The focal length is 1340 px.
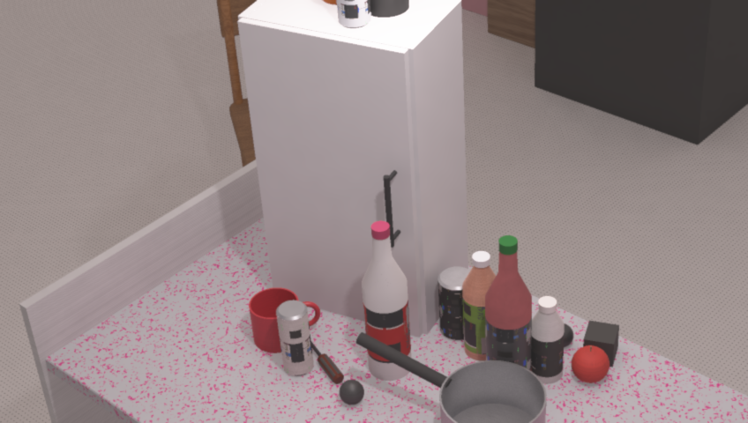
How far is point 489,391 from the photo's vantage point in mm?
2234

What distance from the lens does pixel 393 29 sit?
2.14 m

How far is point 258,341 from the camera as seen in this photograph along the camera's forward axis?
2.40 m

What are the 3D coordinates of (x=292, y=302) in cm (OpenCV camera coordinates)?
(-13.9, 15.6, 229.4)

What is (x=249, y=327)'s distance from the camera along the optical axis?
2457 millimetres

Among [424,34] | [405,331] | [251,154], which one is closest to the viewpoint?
[424,34]

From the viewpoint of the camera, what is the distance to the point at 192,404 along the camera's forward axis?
2.30 m

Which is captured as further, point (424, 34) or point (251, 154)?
point (251, 154)

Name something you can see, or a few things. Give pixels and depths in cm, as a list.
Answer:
- block (602, 337): 229.4 cm

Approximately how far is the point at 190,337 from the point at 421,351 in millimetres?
424

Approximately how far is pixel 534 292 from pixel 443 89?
164.7cm

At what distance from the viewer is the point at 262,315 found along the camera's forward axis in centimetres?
244.0

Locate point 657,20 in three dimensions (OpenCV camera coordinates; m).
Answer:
(0.889, -0.599, 4.214)

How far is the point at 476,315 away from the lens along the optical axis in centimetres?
228.7

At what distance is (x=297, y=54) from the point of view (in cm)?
217.5

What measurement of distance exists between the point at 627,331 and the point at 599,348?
1381 millimetres

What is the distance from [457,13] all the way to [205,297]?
0.74 m
